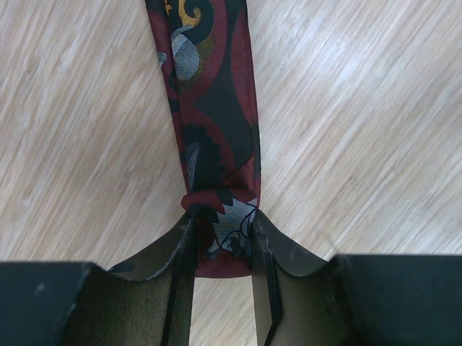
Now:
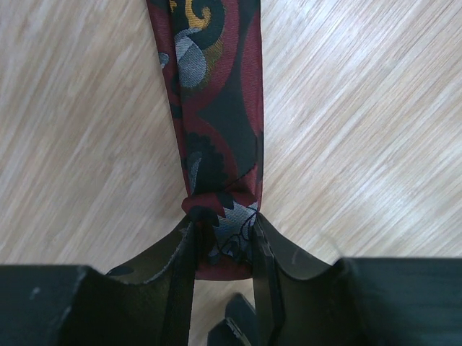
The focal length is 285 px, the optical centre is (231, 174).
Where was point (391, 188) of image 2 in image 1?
[404, 196]
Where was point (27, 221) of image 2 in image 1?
[51, 238]
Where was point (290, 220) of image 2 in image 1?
[302, 233]
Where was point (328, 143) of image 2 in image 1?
[331, 152]
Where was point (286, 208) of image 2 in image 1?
[297, 221]
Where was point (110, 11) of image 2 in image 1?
[125, 45]
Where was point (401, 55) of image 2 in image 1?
[390, 64]
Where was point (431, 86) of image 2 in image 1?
[427, 91]
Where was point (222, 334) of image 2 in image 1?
moved
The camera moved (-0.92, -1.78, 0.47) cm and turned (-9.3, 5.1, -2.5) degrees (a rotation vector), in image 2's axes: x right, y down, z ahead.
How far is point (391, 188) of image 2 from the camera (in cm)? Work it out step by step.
In image 1: (404, 196)
Lens distortion: small
Corrected for the turn = (404, 196) rotated by (9.3, -5.1, 2.5) degrees = (371, 156)
Shift in y = 156 - 188 = -32 px
Pixels from centre = 156 - 174 = -18 px
Depth = (focal length * move down - pixels from centre * move ahead) / shift = (285 * (-1.78) - (-18) * 0.47) / (-32) = (-507.3 - (-8.46)) / (-32) = -498.84 / (-32) = 15.6 cm
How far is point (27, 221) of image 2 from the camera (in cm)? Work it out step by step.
In image 1: (51, 238)
Lens distortion: small
Corrected for the turn = (51, 238) rotated by (9.3, -5.1, 2.5) degrees = (16, 184)
Shift in y = 184 - 221 = -37 px
Pixels from centre = 184 - 174 = 10 px
Depth = (focal length * move down - pixels from centre * move ahead) / shift = (285 * (-1.78) - 10 * 0.47) / (-37) = (-507.3 - 4.7) / (-37) = -512 / (-37) = 13.8 cm
